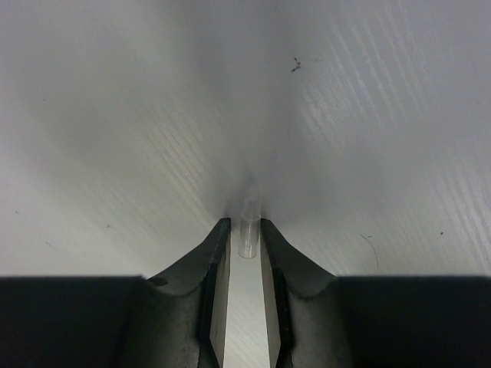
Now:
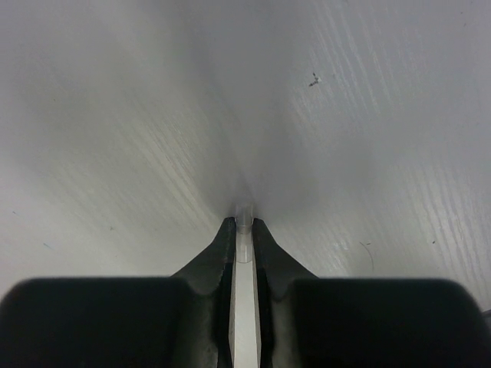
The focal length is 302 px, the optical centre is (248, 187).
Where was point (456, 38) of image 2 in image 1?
[447, 11]
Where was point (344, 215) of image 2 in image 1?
[342, 206]
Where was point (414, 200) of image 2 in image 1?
[416, 188]
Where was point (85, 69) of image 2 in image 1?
[71, 68]
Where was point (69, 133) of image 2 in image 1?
[61, 131]
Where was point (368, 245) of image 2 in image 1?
[370, 238]
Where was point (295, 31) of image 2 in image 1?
[274, 15]
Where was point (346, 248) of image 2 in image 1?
[347, 242]
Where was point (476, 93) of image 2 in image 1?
[475, 70]
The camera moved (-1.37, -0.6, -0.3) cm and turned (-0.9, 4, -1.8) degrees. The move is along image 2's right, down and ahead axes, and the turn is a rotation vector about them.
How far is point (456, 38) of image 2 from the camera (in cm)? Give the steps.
Match in image 1: (447, 11)
Lens distortion: small
With the camera's turn undone = (447, 11) rotated by (0.9, -4, 1.8) degrees = (425, 18)
Shift in x = 425 − 456 = -31 px
Pixels from centre = 425 − 248 = 177 px
Depth = (focal length × move right − pixels from centre × move ahead) ÷ shift = (302 × (-1.37) − 177 × (-0.3)) ÷ (-31) = (-413.74 − (-53.1)) ÷ (-31) = -360.64 ÷ (-31) = 11.6 cm
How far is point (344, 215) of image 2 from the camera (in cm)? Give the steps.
Match in image 1: (342, 206)
Lens distortion: small
With the camera's turn undone = (342, 206) rotated by (0.9, -4, 1.8) degrees = (319, 203)
Shift in x = 319 − 344 = -25 px
Pixels from centre = 319 − 248 = 71 px
Depth = (focal length × move right − pixels from centre × move ahead) ÷ shift = (302 × (-1.37) − 71 × (-0.3)) ÷ (-25) = (-413.74 − (-21.3)) ÷ (-25) = -392.44 ÷ (-25) = 15.7 cm
